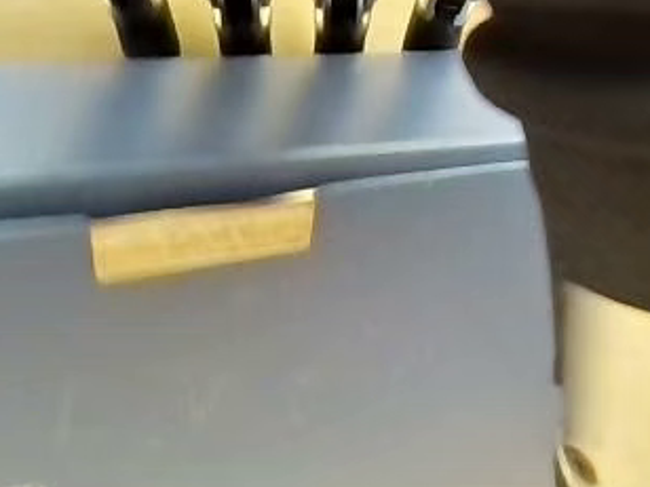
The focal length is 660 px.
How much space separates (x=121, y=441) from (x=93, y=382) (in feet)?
0.064

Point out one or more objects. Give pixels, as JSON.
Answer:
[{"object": "blue folder", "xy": [68, 420]}]

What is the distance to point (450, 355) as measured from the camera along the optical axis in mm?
130

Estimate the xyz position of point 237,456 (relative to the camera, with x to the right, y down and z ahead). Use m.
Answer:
(-0.018, 0.043, 0.132)

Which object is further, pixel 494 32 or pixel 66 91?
pixel 66 91

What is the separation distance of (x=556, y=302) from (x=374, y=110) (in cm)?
3.8

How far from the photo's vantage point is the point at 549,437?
171 mm

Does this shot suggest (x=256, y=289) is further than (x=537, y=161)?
Yes

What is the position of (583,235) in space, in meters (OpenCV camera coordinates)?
(0.026, -0.001, 0.068)

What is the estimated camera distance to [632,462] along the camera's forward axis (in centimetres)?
7.7

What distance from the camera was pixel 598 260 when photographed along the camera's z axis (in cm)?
6.8

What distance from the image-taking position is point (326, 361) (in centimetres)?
11.7

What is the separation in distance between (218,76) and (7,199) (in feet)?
0.117

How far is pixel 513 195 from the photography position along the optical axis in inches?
4.00

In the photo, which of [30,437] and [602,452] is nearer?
[602,452]

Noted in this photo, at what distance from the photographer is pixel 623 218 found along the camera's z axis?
6.3cm

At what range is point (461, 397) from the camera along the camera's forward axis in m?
0.143
